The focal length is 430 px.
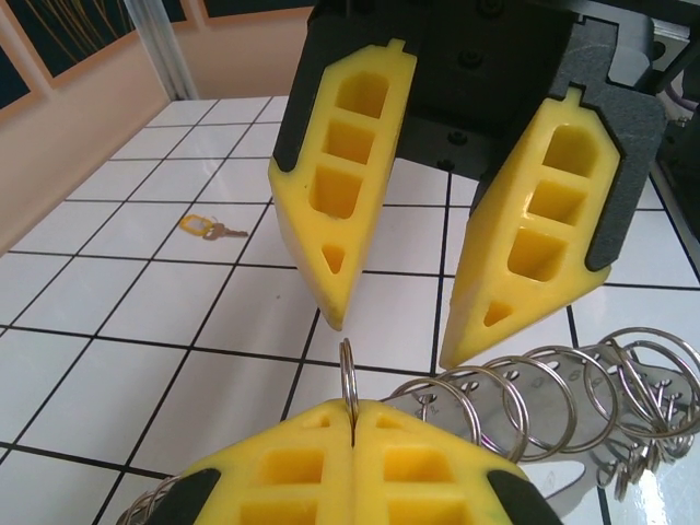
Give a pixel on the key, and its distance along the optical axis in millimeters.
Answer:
(213, 231), 472 millimeters

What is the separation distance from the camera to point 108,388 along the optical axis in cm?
34.4

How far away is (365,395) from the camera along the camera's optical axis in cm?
30.8

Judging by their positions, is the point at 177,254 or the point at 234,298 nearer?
the point at 234,298

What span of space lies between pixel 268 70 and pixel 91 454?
2.214ft

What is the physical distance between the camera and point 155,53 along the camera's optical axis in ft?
2.522

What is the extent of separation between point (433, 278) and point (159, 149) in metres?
0.477

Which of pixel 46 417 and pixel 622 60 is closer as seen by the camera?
pixel 622 60

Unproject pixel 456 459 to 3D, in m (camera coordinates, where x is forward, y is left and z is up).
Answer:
(0.068, -0.017, -0.031)

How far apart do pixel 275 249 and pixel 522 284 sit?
360mm

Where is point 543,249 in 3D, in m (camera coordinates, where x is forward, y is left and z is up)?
(0.098, -0.045, 0.003)

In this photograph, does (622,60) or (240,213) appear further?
(240,213)

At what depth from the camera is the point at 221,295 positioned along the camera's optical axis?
400mm

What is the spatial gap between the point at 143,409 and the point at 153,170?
38.0 centimetres

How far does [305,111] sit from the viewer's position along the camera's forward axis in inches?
3.88

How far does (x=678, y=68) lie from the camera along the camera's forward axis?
110 millimetres

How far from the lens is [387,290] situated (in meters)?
0.376

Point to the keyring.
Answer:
[547, 383]

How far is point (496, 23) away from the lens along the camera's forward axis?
105mm
